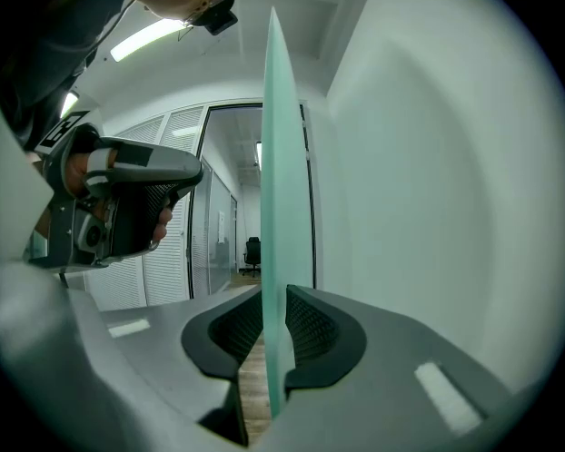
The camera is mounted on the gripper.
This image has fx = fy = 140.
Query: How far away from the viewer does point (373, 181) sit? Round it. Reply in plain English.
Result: 23 in from the camera.
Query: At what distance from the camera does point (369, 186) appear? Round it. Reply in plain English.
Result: It's about 24 in away.
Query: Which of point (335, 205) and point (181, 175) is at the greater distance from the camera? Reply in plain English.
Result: It would be point (335, 205).
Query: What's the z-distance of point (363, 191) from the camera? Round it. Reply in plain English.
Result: It's 26 in away.
